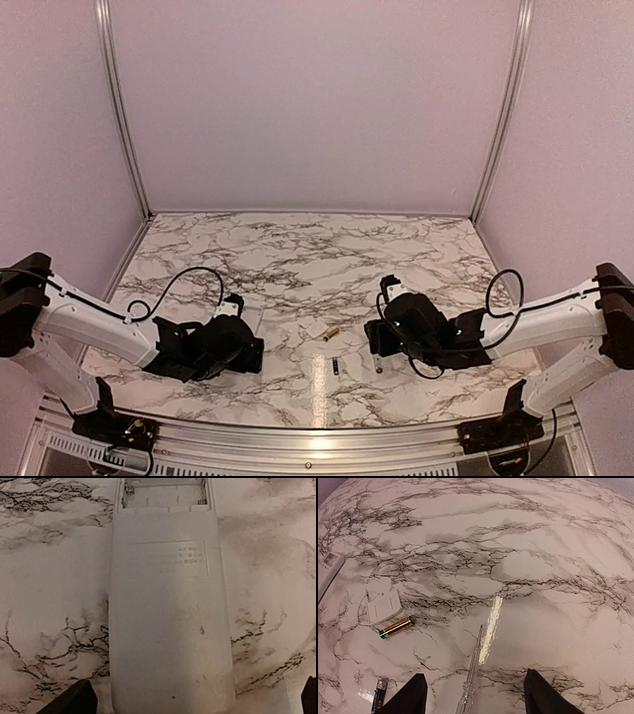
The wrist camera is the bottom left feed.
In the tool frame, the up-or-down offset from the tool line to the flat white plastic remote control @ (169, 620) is two centimetres up.
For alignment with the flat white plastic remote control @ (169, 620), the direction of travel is left.
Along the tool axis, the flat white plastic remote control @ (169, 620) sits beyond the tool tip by two centimetres.
